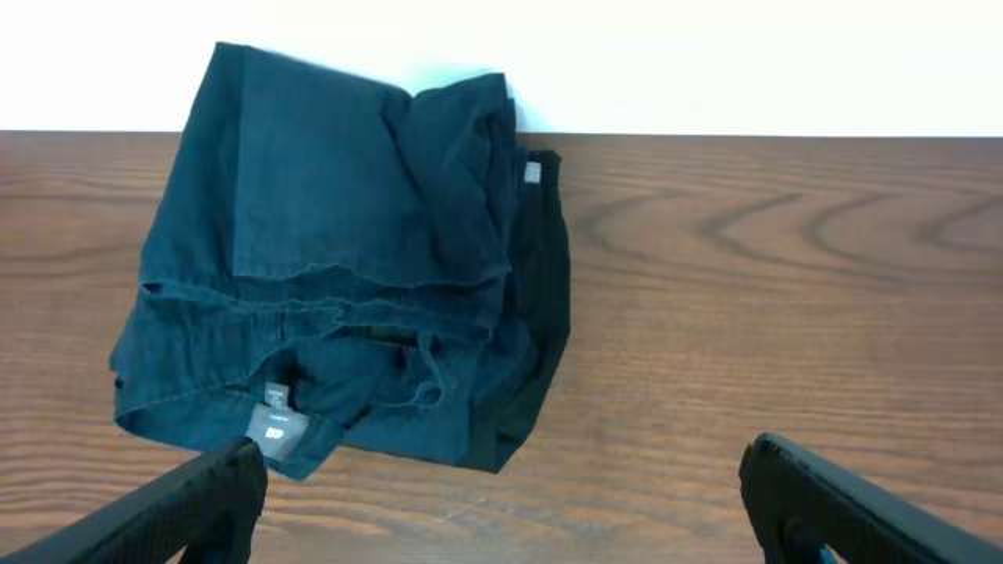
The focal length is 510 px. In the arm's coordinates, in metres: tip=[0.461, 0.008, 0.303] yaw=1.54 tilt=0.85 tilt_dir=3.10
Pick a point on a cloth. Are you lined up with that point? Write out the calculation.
Cloth: pixel (356, 265)
Going straight down, the gripper lands at: (495, 485)
Gap right in the image ≈ -0.090 m
Gap up in the image ≈ 0.125 m
Image right, in the arm's axes = (cos(yaw), sin(yaw)) = (cos(1.54), sin(1.54)) = (0.031, 1.000)
Image up, in the arm's axes = (-sin(yaw), cos(yaw)) = (-1.000, 0.031)
Move = gap right × image right + gap up × image up = -0.090 × (0.031, 1.000) + 0.125 × (-1.000, 0.031) = (-0.128, -0.086) m
Goal = tip + move = (0.461, 0.008) + (-0.128, -0.086) = (0.333, -0.078) m
Distance to move = √((-0.128)² + (-0.086)²) = 0.154 m
Lined up (within 0.02 m)? 0.154 ≥ 0.02, so no
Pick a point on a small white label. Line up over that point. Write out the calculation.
Small white label: pixel (535, 169)
Going straight down, the gripper lands at: (495, 485)
Gap right in the image ≈ 0.028 m
Gap up in the image ≈ 0.238 m
Image right, in the arm's axes = (cos(yaw), sin(yaw)) = (cos(1.54), sin(1.54)) = (0.031, 1.000)
Image up, in the arm's axes = (-sin(yaw), cos(yaw)) = (-1.000, 0.031)
Move = gap right × image right + gap up × image up = 0.028 × (0.031, 1.000) + 0.238 × (-1.000, 0.031) = (-0.237, 0.035) m
Goal = tip + move = (0.461, 0.008) + (-0.237, 0.035) = (0.224, 0.043) m
Distance to move = √((-0.237)² + 0.035²) = 0.240 m
Lined up to begin with (within 0.02 m)? 0.240 ≥ 0.02, so no
